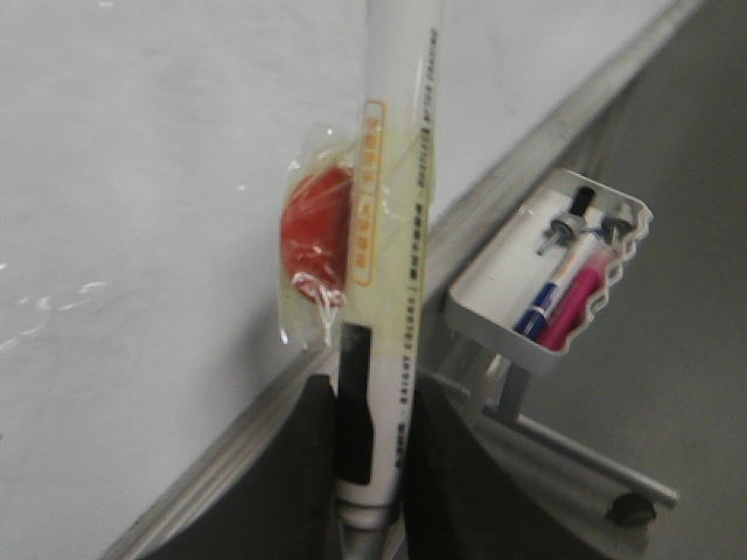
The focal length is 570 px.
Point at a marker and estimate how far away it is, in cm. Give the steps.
Position in the image: (392, 181)
Edges: (347, 275), (421, 281)
Size in pixels = √((421 − 347)² + (281 − 275)²) = 74 px
Physical size ≈ 1.3 cm
Depth = focal length × physical size / size in pixels = 570 × 1.3 / 74 = 10.0 cm
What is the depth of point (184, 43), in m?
0.16
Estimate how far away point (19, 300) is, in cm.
12.6
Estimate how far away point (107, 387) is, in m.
0.14
